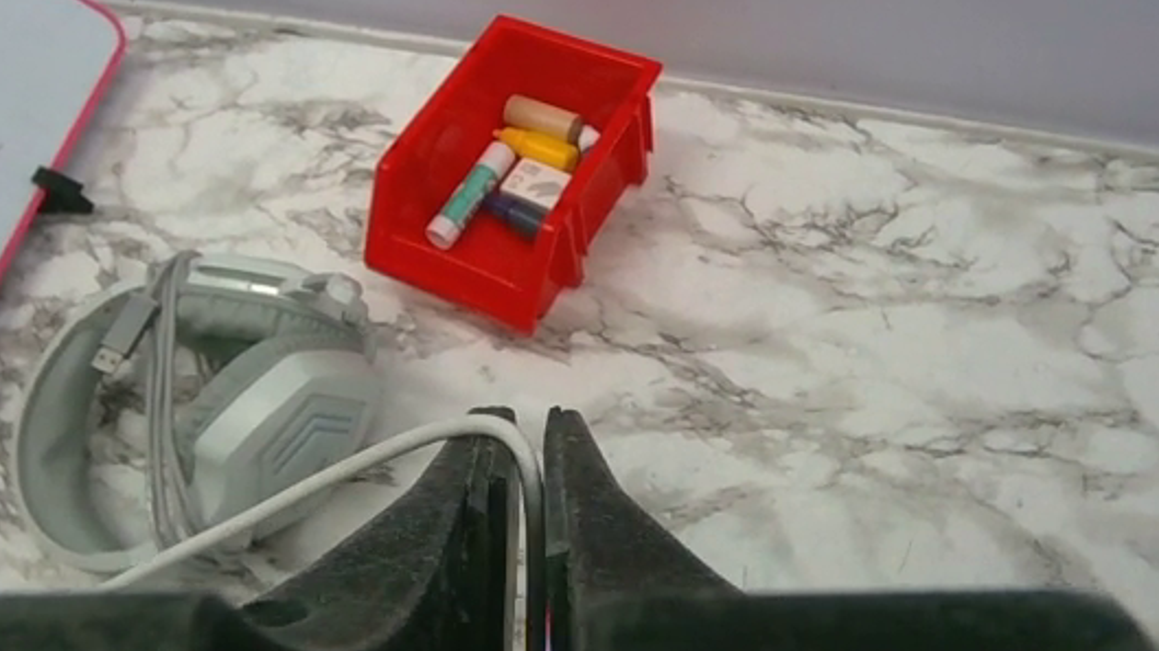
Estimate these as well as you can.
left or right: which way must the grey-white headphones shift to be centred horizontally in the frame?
right
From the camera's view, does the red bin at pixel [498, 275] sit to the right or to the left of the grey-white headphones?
right
